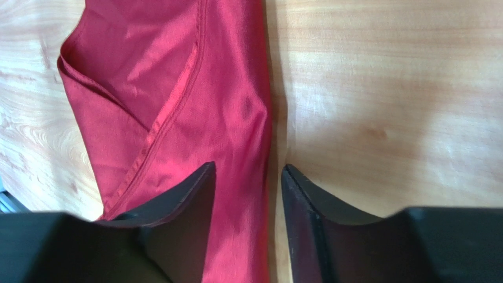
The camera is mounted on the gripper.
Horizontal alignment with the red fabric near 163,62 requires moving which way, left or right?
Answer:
left
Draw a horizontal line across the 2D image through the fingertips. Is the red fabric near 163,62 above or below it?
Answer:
above
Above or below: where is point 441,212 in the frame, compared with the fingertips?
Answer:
below
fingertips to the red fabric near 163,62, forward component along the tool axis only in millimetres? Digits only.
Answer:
85
